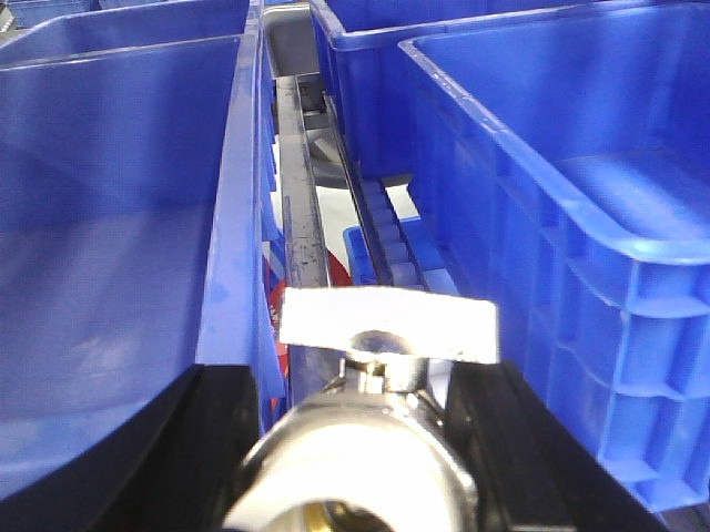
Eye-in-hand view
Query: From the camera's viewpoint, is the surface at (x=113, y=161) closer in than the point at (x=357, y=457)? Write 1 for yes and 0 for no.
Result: 0
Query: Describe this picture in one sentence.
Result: A gripper with dark fingers is close to a shiny metallic object with a flat white piece on top, with large blue bins on both sides and a metal rail running between them.
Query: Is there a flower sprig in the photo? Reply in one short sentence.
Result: No, there is no flower sprig in the photo.
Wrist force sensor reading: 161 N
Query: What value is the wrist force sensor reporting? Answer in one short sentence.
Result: The wrist force sensor reads 161 N.
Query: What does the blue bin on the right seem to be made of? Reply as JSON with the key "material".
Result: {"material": "plastic"}
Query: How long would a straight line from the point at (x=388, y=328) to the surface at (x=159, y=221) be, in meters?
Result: 0.523
